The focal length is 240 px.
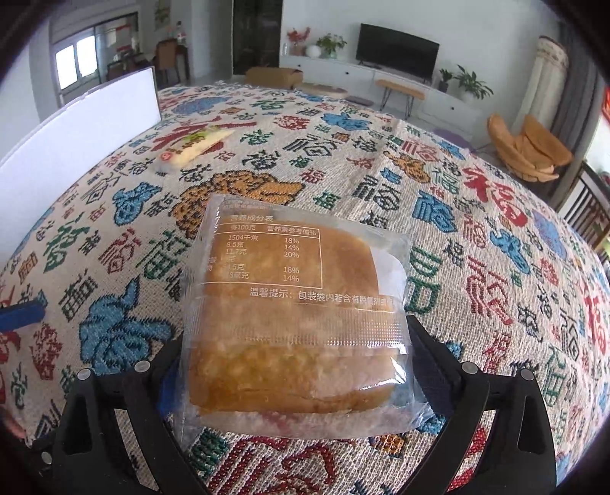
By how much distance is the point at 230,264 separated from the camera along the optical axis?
0.247ft

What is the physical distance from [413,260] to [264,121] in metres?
0.25

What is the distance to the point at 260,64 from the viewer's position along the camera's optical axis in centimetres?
232.3

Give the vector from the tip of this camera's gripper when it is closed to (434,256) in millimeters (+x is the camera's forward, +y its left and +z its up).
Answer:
(23, -95, 33)

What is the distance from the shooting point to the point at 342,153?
232mm

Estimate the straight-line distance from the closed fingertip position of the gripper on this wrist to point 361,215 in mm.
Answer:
87

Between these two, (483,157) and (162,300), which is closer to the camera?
(162,300)

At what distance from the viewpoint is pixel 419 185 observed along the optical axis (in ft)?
0.68

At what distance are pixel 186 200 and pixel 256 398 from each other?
0.528ft

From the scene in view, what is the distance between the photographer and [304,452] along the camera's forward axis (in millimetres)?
77

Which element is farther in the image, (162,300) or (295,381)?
(162,300)

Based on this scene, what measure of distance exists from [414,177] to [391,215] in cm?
8.2

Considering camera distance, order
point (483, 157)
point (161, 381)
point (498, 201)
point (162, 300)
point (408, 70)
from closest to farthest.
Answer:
point (161, 381)
point (162, 300)
point (498, 201)
point (483, 157)
point (408, 70)

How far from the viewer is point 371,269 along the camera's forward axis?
86 mm

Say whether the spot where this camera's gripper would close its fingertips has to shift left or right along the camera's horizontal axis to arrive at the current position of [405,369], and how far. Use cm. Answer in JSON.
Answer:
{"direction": "right", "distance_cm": 3.8}

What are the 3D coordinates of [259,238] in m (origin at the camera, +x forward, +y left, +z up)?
(0.082, 0.015, 0.005)

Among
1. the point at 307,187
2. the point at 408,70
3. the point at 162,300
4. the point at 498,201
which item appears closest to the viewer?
the point at 162,300

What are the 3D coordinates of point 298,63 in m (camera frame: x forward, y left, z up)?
(2.112, 0.040, 2.228)

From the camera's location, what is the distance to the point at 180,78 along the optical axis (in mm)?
2784

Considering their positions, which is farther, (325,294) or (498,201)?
(498,201)

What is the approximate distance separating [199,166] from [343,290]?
7.62 inches

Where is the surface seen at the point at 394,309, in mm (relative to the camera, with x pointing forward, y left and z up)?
(83, -35, -22)

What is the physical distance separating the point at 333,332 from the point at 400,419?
1.99 inches

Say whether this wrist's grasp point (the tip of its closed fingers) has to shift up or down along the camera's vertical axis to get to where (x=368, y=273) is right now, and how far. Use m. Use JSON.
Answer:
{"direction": "up", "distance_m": 0.029}

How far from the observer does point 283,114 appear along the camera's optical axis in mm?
293

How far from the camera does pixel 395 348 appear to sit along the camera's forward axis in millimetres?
76

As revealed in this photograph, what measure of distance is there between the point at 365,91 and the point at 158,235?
2.66 meters
